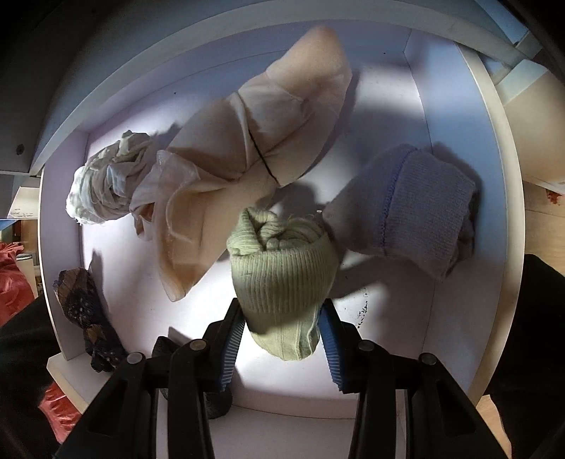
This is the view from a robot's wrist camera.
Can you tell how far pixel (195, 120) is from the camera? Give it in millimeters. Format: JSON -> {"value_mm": 99}
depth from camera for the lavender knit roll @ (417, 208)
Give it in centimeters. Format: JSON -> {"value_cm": 9.0}
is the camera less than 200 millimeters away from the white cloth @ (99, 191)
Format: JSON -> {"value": true}
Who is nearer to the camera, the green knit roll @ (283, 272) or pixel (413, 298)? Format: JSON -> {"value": "green knit roll @ (283, 272)"}
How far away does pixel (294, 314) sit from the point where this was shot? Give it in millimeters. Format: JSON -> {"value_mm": 95}
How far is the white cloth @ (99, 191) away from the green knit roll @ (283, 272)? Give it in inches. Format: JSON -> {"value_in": 6.3}
